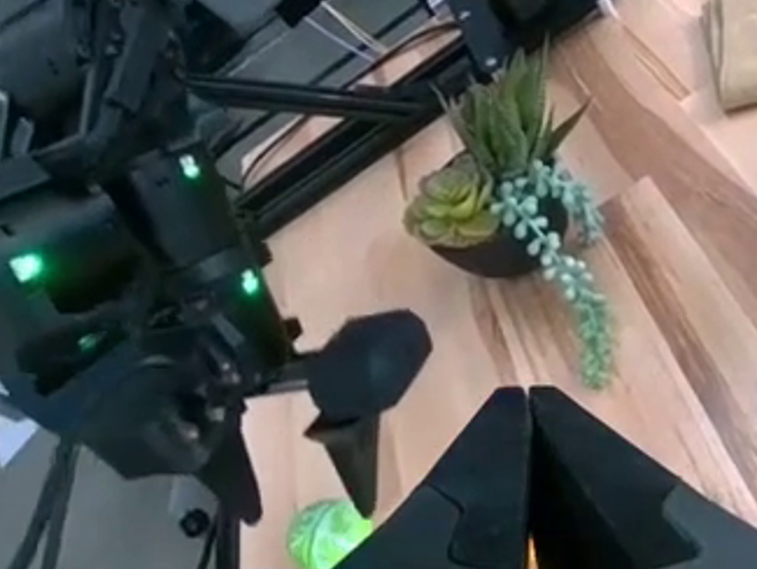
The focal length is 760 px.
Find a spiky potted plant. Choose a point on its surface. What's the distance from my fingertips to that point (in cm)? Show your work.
Where the fingertips would meet: at (537, 418), depth ≈ 10.9 cm
Spiky potted plant: at (497, 208), depth ≈ 46.6 cm
Forward = object depth − fingertip depth = 46.6 − 10.9 = 35.7 cm
Right of the fingertips ≈ 1.0 cm
Down from the fingertips ≈ -6.8 cm
Total distance = √(forward² + right² + down²) = √(35.7² + 1.0² + (-6.8)²) = 36.4 cm
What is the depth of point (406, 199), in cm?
65.2
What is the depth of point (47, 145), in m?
0.277
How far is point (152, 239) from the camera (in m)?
0.288
